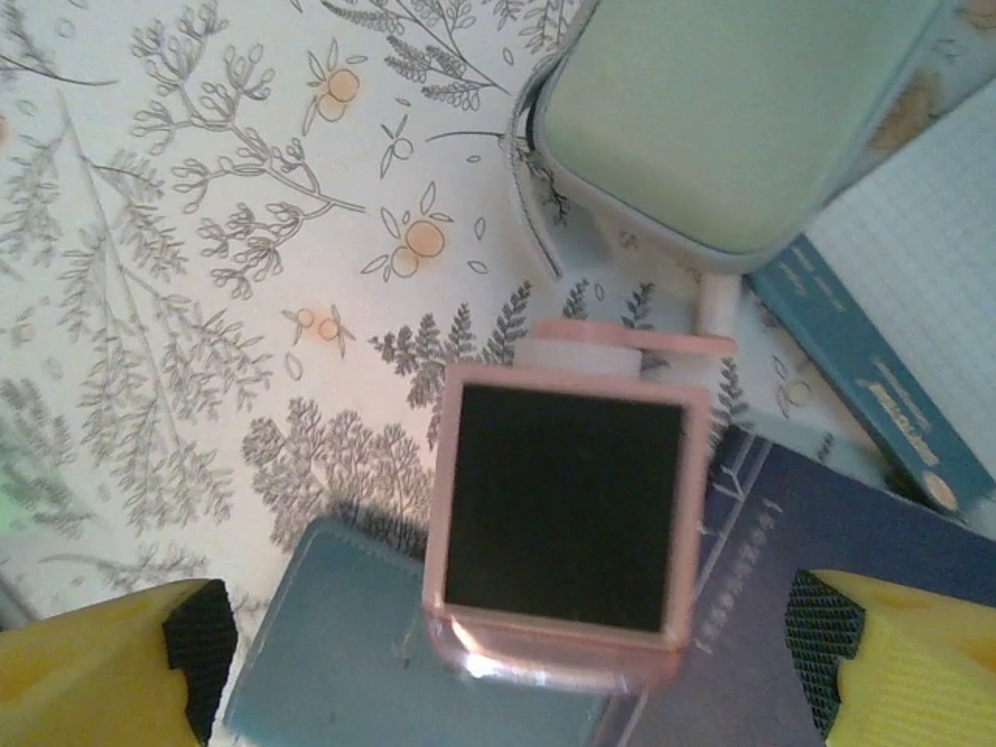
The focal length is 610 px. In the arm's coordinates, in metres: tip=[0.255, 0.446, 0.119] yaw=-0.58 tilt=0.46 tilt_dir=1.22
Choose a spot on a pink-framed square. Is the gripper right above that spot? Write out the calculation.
Pink-framed square: at (562, 514)
Spot straight below the gripper: (522, 558)
Error right in the picture ≈ 0.008 m
Error up in the picture ≈ 0.008 m
Picture right, in the arm's axes = (cos(yaw), sin(yaw)) = (cos(-0.58), sin(-0.58)) = (0.836, -0.548)
Picture up, in the arm's axes = (-sin(yaw), cos(yaw)) = (0.548, 0.836)
Move = error right × picture right + error up × picture up = 0.008 × (0.836, -0.548) + 0.008 × (0.548, 0.836) = (0.011, 0.002) m
Goal = tip + move = (0.255, 0.446) + (0.011, 0.002) = (0.266, 0.448) m
Length of the move = √(0.011² + 0.002²) = 0.011 m
Lined up (within 0.02 m)? 0.011 < 0.02, so yes
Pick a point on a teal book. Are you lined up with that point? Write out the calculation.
Teal book: at (872, 374)
Spot straight below the gripper: (522, 558)
Error right in the picture ≈ 0.094 m
Error up in the picture ≈ 0.034 m
Picture right, in the arm's axes = (cos(yaw), sin(yaw)) = (cos(-0.58), sin(-0.58)) = (0.836, -0.548)
Picture up, in the arm's axes = (-sin(yaw), cos(yaw)) = (0.548, 0.836)
Move = error right × picture right + error up × picture up = 0.094 × (0.836, -0.548) + 0.034 × (0.548, 0.836) = (0.097, -0.023) m
Goal = tip + move = (0.255, 0.446) + (0.097, -0.023) = (0.352, 0.423) m
Length of the move = √(0.097² + (-0.023)²) = 0.100 m
Lined up (within 0.02 m)? 0.100 ≥ 0.02, so no
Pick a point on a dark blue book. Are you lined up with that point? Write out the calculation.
Dark blue book: at (848, 522)
Spot straight below the gripper: (522, 558)
Error right in the picture ≈ 0.087 m
Error up in the picture ≈ -0.009 m (as if seen from straight overhead; perspective puts the point's pixel above the landing spot)
Picture right, in the arm's axes = (cos(yaw), sin(yaw)) = (cos(-0.58), sin(-0.58)) = (0.836, -0.548)
Picture up, in the arm's axes = (-sin(yaw), cos(yaw)) = (0.548, 0.836)
Move = error right × picture right + error up × picture up = 0.087 × (0.836, -0.548) + (-0.009) × (0.548, 0.836) = (0.068, -0.055) m
Goal = tip + move = (0.255, 0.446) + (0.068, -0.055) = (0.323, 0.391) m
Length of the move = √(0.068² + (-0.055)²) = 0.087 m
Lined up (within 0.02 m)? 0.087 ≥ 0.02, so no
